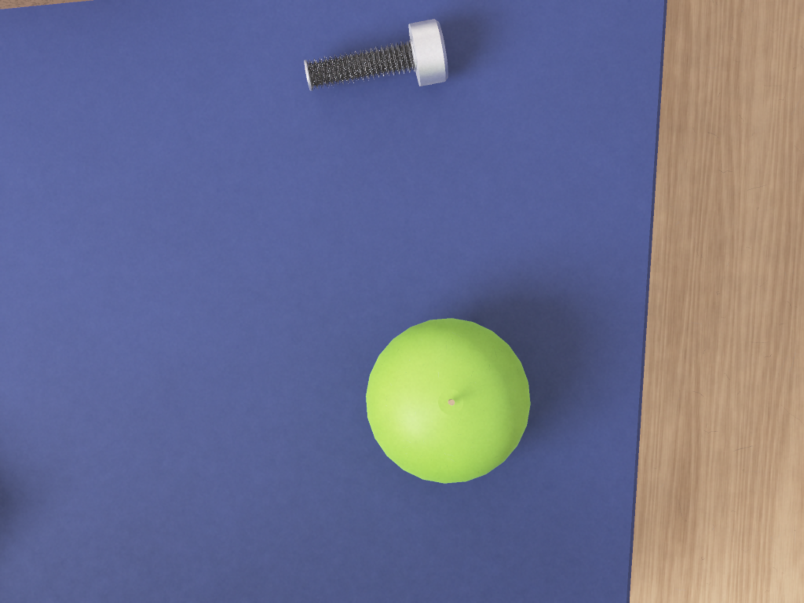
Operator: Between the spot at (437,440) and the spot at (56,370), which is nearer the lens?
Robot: the spot at (437,440)
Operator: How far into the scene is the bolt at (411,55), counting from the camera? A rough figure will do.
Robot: 47 centimeters
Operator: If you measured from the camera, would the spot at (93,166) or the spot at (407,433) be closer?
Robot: the spot at (407,433)
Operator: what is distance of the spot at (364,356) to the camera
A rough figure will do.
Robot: 48 centimeters
